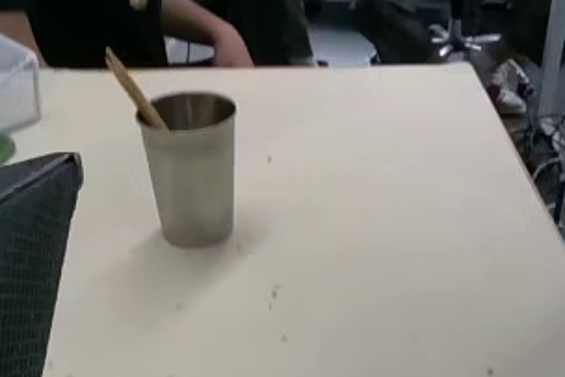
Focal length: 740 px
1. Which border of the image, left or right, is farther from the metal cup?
right
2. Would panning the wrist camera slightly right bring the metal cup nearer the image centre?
no
